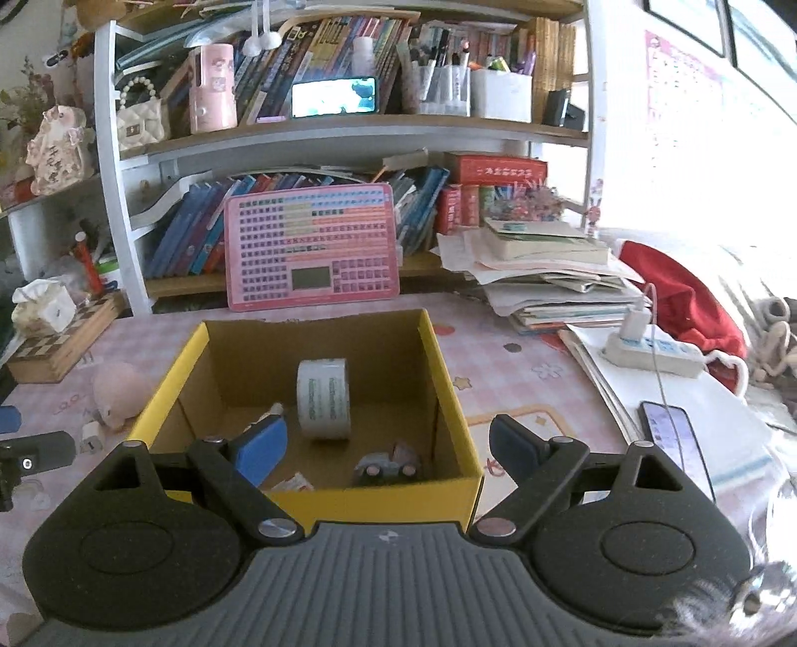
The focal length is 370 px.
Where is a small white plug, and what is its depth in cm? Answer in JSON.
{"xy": [92, 438], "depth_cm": 32.5}
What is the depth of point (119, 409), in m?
0.350
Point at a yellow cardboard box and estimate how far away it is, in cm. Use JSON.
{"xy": [436, 360], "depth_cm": 30.4}
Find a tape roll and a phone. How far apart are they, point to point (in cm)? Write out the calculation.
Tape roll: pixel (324, 398), depth ≈ 32.9 cm
Phone: pixel (673, 438), depth ≈ 30.9 cm
Gap in the image plane ≈ 38.0 cm
Depth gap = 32.9 - 30.9 = 2.0 cm
Straight-line distance = √(gap in the image plane² + depth gap²) = √(38.0² + 2.0²) = 38.1 cm
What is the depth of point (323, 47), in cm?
53.7
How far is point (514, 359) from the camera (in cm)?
50.2
